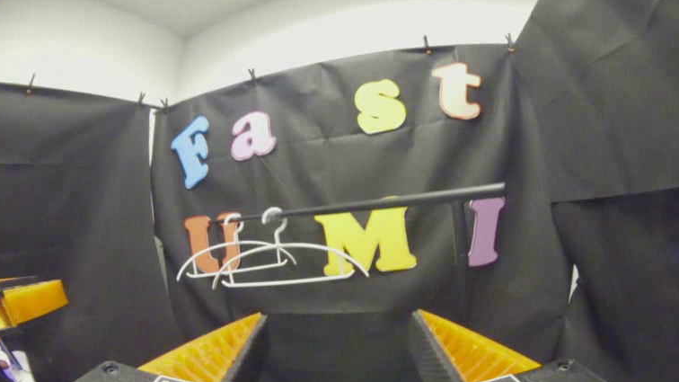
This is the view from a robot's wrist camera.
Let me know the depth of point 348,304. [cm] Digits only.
93.9
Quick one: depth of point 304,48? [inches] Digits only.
60.6
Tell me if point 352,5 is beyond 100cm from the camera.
yep
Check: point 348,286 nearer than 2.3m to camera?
yep
